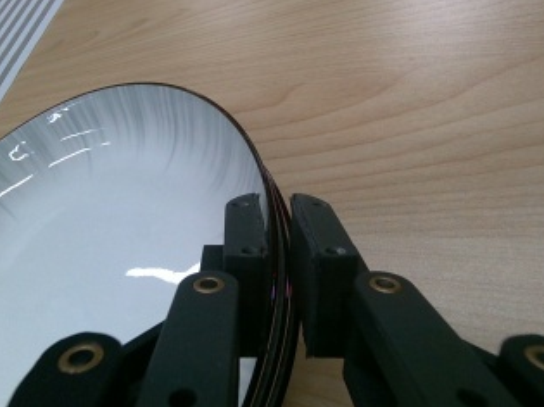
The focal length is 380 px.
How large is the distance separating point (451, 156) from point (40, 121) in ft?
0.595

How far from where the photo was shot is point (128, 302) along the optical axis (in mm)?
142

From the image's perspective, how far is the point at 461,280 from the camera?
5.07 inches

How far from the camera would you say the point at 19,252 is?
17.4 centimetres

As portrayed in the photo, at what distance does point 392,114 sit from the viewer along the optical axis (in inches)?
6.70

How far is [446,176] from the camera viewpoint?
0.487 ft

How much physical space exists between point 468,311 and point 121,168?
0.150 meters

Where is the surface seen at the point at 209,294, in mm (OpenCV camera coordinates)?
(-11, 16, 67)

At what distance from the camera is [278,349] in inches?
3.19

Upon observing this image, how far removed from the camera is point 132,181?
0.168 m

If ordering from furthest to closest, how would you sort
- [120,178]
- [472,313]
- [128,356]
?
1. [120,178]
2. [472,313]
3. [128,356]

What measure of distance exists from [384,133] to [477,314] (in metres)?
0.081

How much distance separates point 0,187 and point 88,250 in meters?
0.058

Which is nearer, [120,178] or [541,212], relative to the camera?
[541,212]

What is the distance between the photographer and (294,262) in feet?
0.289

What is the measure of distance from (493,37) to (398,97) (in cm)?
5.0

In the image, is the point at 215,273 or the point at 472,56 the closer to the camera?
the point at 215,273

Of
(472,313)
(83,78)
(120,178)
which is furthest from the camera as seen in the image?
(83,78)

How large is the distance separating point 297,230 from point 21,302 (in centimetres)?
14.8

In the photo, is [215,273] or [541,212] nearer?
[215,273]

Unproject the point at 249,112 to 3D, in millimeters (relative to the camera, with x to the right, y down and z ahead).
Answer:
(-12, -48, 199)

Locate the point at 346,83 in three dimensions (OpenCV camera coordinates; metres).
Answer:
(0.036, -0.059, 0.188)

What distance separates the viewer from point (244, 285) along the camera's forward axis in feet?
0.246
